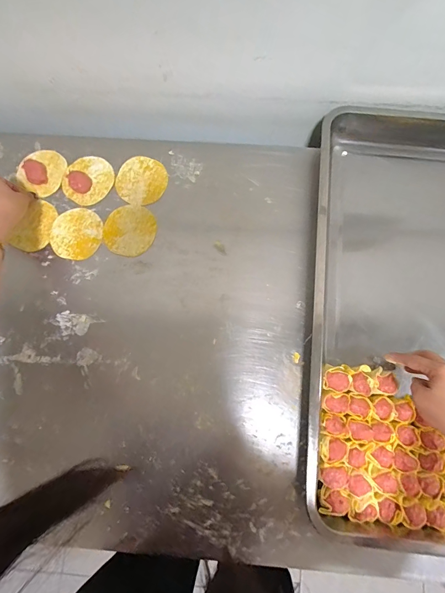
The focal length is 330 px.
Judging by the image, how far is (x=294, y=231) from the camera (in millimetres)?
519

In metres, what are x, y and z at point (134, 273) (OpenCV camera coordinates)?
(-0.133, -0.036, 0.503)

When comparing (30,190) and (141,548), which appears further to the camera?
(30,190)

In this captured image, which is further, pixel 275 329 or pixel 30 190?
pixel 30 190

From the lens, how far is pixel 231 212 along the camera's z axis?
1.729 ft

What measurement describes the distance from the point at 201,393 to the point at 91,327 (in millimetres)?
189

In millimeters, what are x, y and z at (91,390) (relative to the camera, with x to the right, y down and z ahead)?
(-187, 133, 473)

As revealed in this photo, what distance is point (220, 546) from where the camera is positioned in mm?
419

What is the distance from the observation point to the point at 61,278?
50.5 centimetres

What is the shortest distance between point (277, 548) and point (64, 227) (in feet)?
1.774

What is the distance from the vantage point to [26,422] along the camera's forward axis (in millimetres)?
462

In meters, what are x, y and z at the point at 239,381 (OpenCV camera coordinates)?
(0.024, 0.119, 0.465)

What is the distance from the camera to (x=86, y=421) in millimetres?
462

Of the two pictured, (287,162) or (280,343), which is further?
(287,162)

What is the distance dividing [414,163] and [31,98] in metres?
0.935

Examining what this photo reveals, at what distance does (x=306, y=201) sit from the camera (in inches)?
20.89

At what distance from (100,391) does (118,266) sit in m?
0.184

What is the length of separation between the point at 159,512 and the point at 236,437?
5.36 inches

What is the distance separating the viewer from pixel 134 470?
1.449 ft

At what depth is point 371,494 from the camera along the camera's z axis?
0.401 m

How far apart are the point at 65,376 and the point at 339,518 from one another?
1.330 feet
